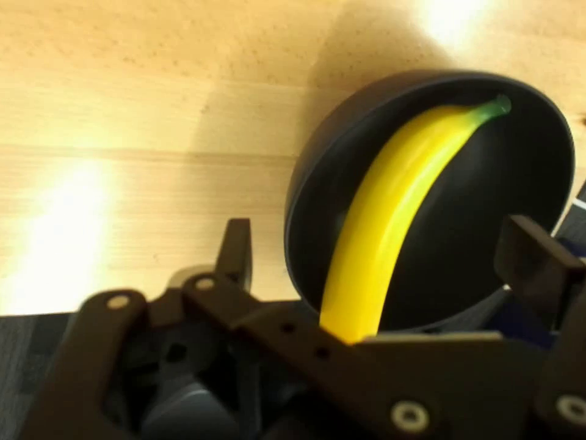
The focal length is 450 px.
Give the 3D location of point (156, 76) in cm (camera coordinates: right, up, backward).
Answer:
(-7.2, 7.5, -23.9)

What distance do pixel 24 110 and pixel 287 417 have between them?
230mm

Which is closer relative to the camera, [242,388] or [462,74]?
[242,388]

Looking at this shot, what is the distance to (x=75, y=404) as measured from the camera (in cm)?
7.7

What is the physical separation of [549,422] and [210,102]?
0.22 m

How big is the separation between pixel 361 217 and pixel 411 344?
0.512ft

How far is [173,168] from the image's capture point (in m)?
0.27

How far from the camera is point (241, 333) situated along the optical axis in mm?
93

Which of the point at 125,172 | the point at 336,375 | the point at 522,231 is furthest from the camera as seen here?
the point at 125,172

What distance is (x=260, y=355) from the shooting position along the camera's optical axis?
9.1 centimetres

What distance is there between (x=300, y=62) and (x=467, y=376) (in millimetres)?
204

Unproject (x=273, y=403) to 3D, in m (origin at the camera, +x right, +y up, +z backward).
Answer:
(-0.004, -0.034, -0.083)

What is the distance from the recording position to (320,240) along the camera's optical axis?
28.3 centimetres

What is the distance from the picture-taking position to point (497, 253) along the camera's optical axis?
0.16m

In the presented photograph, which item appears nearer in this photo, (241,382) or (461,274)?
(241,382)

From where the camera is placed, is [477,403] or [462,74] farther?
[462,74]

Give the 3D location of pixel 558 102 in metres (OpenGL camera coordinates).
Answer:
(0.174, 0.077, -0.288)

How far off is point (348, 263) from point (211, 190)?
97 millimetres

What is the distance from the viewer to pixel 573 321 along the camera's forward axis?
0.291 ft

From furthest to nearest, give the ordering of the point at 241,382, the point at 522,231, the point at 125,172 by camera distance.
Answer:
the point at 125,172
the point at 522,231
the point at 241,382

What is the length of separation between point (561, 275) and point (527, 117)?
143mm

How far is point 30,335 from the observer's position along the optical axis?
3.854 ft

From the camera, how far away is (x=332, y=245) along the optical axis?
289 mm
